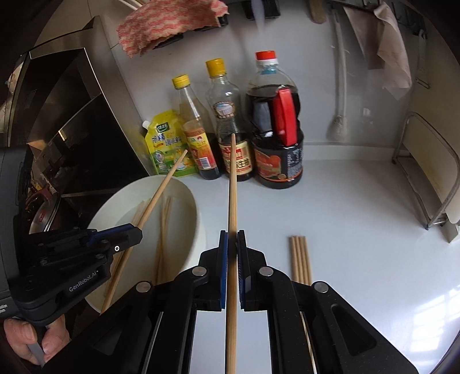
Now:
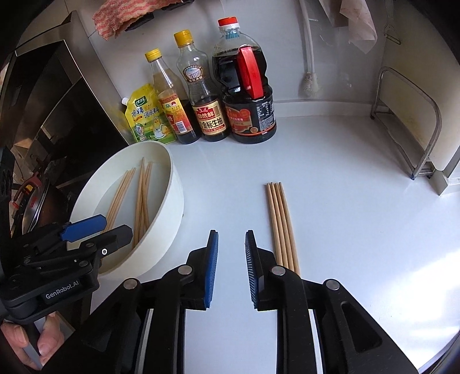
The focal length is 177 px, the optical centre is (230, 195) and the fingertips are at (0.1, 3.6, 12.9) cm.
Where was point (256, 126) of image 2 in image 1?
[284, 173]
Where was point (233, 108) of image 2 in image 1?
[263, 153]
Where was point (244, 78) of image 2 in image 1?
[277, 122]
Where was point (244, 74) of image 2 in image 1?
[278, 117]
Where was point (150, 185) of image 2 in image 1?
[171, 223]
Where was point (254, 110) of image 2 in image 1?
[284, 157]
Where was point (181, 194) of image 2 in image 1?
[204, 239]
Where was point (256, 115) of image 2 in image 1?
[286, 162]
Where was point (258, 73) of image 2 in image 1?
[294, 119]
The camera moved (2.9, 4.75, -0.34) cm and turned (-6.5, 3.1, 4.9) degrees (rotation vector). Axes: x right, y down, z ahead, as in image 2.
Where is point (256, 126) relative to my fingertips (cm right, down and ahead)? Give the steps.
In image 1: (284, 173)
Lens distortion: too large to triangulate
Depth by eye: about 32.2 cm
Right of the camera: about 4.9 cm
Down from the camera: about -13.4 cm
From the fingertips = (right, down, depth) - fingertips = (4.9, -13.4, 32.2) - (0.1, 3.6, 12.9) = (4.8, -17.0, 19.3) cm
Would closing now pinch that exact spot? no
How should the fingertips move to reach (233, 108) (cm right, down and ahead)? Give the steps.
In image 1: (263, 153)
Lens distortion: too large to triangulate
Depth by eye: about 30.0 cm
Right of the camera: about 0.5 cm
Down from the camera: about -16.1 cm
From the fingertips = (right, down, depth) - fingertips = (0.5, -16.1, 30.0) - (0.1, 3.6, 12.9) = (0.4, -19.7, 17.1) cm
Would closing now pinch that exact spot? no
